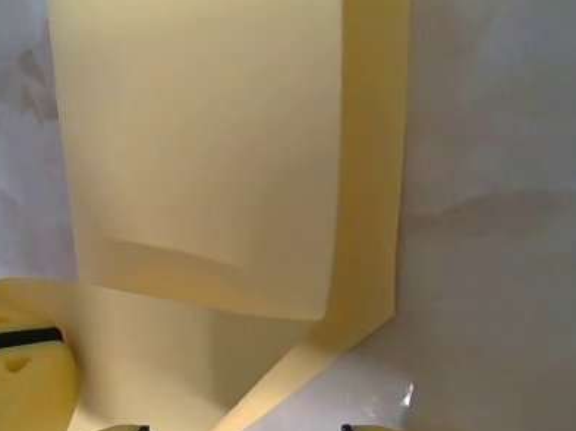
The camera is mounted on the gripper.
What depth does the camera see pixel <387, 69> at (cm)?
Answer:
8.7 cm.
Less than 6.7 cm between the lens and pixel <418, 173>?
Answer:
No.
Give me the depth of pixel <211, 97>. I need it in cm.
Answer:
10.2 cm.
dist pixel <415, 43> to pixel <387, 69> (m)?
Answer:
0.005 m.
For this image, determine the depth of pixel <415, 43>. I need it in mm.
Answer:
86 mm.
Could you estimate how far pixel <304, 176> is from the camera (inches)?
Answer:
3.6 in.
